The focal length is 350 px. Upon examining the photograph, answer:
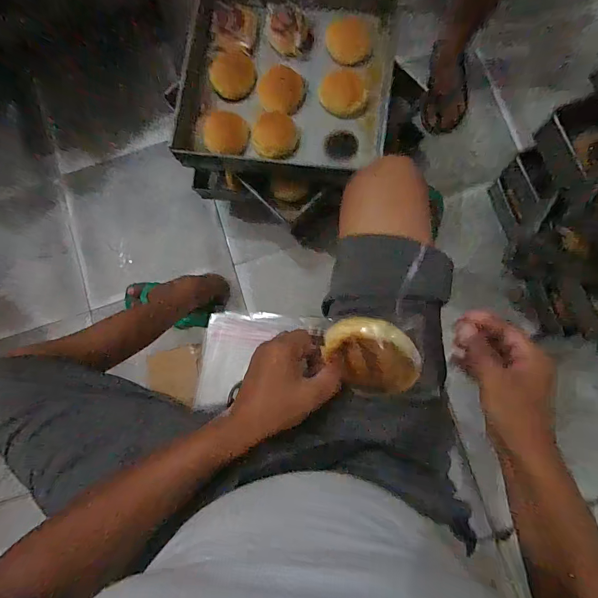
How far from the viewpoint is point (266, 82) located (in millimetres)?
738

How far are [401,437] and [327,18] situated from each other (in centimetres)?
85.1

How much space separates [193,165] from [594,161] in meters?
0.744

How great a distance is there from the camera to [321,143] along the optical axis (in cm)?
74.1

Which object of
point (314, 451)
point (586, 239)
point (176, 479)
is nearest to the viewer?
point (176, 479)

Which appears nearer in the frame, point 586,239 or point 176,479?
point 176,479

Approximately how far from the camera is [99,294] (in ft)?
3.129

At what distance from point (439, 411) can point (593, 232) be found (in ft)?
1.748

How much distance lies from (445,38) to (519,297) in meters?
0.724

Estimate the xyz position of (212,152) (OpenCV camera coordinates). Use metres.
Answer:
(-0.178, -0.300, 0.727)

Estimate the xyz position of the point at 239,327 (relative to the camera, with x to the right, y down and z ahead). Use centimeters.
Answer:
(-8.6, 4.2, 51.8)

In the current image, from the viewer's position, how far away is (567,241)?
26.81 inches

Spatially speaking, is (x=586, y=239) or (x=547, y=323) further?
(x=547, y=323)

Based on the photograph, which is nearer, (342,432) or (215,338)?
(342,432)

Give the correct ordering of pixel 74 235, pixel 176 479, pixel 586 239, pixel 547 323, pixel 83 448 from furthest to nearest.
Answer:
pixel 74 235 > pixel 547 323 > pixel 586 239 > pixel 83 448 > pixel 176 479

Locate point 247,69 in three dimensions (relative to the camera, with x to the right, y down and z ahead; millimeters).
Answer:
(-110, -494, 762)

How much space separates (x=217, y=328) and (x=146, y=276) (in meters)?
0.601

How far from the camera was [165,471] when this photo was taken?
12.45 inches

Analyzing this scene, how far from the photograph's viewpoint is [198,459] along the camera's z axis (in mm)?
328

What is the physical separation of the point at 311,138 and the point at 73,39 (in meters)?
0.689

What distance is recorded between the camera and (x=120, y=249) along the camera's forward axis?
99.8 cm

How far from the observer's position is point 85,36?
0.898 meters

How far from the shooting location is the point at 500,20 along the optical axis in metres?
0.901
